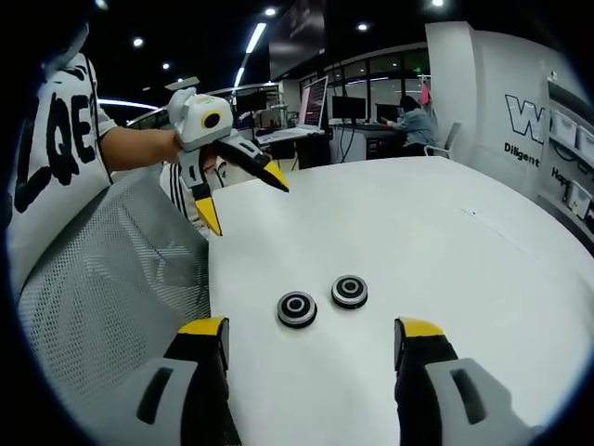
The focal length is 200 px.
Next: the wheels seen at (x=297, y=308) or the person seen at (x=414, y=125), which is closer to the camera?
The wheels
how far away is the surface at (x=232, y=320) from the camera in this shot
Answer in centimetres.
Approximately 20.3 centimetres
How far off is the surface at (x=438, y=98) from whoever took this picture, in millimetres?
Approximately 1544 millimetres
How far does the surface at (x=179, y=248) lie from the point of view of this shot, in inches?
Approximately 10.4 inches
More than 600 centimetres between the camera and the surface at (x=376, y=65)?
Nope
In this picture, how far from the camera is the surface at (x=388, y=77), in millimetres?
Approximately 2694 millimetres
